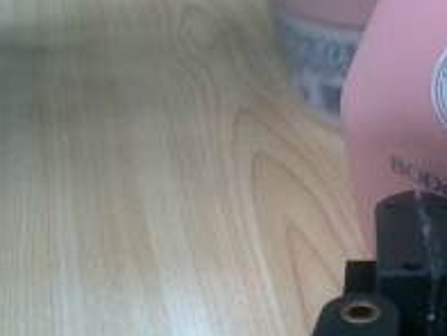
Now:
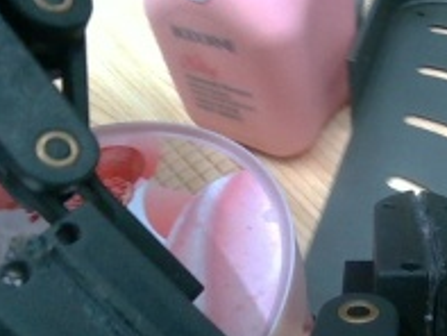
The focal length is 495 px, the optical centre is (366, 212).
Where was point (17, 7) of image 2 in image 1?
moved
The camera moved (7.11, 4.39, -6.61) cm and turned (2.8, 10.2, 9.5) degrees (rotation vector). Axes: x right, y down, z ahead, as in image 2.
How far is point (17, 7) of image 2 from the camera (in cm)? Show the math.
Same point in image 1: it moved, so can't triangulate
Estimated depth ~ 7.0 cm
